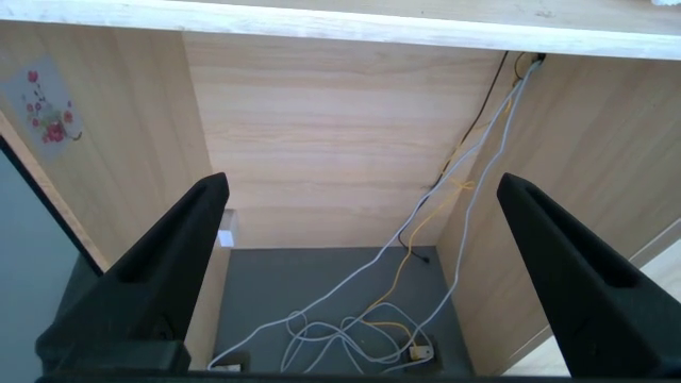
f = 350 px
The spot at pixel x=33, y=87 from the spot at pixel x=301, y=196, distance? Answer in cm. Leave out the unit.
74.7
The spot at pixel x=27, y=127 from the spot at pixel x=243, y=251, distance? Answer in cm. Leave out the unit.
90.5
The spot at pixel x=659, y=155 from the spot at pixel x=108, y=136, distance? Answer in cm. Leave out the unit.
76.7
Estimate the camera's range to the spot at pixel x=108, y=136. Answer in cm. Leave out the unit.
45.5
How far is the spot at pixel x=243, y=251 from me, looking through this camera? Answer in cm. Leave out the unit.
120.4
